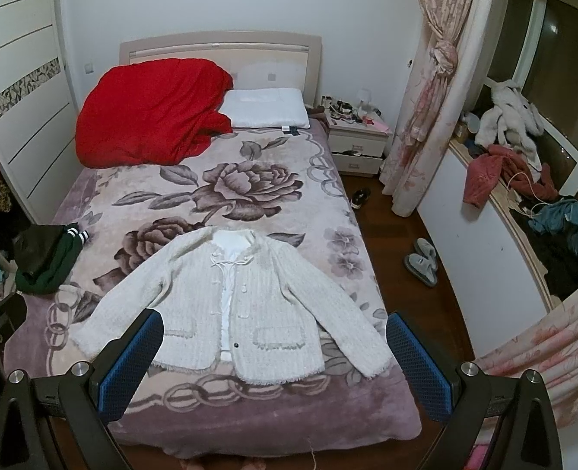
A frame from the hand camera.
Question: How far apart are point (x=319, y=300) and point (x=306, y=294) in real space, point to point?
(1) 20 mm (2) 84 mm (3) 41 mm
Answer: 3

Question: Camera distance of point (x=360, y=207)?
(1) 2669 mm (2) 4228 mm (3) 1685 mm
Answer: 3

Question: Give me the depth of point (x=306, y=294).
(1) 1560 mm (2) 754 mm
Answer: 2

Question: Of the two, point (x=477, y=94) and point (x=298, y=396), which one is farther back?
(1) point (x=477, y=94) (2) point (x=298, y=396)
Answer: 1

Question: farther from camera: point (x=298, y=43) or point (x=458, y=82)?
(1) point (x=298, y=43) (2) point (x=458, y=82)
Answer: 1

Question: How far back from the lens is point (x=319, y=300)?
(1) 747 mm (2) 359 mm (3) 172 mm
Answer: 1

